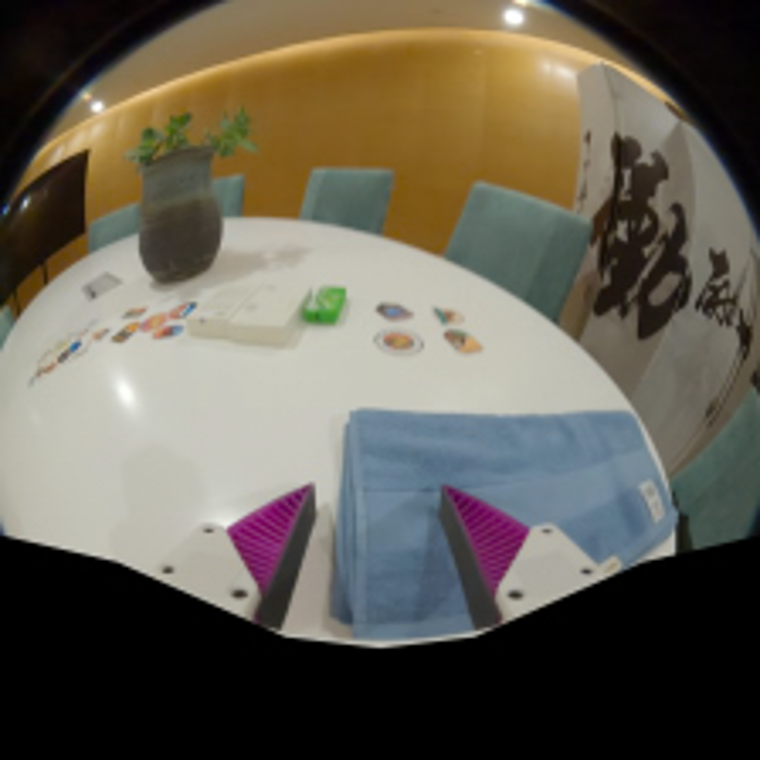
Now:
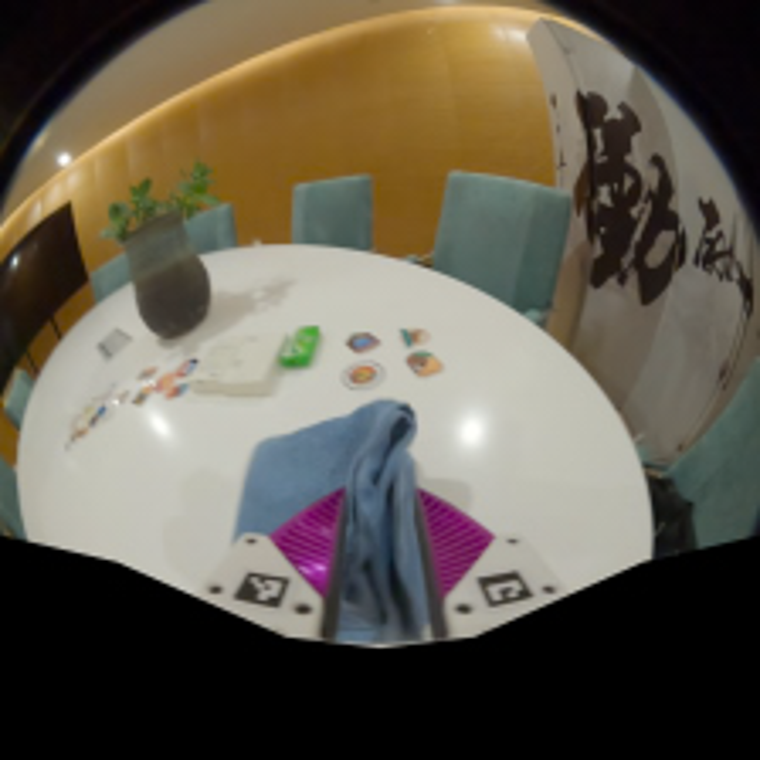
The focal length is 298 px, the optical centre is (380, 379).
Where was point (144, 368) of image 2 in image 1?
[131, 308]
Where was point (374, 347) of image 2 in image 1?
[408, 319]
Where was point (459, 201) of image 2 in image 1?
[480, 210]
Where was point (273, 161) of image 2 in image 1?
[290, 145]
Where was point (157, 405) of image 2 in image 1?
[142, 344]
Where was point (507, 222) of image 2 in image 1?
[526, 237]
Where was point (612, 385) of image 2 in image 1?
hidden
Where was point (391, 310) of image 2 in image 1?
[420, 290]
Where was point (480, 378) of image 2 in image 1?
[520, 364]
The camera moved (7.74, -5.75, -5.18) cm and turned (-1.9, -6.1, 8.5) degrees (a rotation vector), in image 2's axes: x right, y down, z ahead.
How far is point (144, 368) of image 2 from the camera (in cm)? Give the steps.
Same point in image 1: (131, 308)
Lens distortion: too large to triangulate
Estimated depth ≈ 50.6 cm
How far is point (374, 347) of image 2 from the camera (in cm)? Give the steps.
Same point in image 1: (408, 319)
Lens distortion: small
Corrected for the turn = (408, 319) rotated by (1.9, 6.1, -8.5) degrees = (430, 302)
Shift in x = 430 − 374 = 56 px
Pixels from centre = 430 − 380 = 50 px
Depth = (focal length × move right − pixels from centre × move ahead) / shift = (298 × 7.74 − 50 × (-5.18)) / 56 = (2306.52 − (-259)) / 56 = 2565.52 / 56 = 45.8 cm
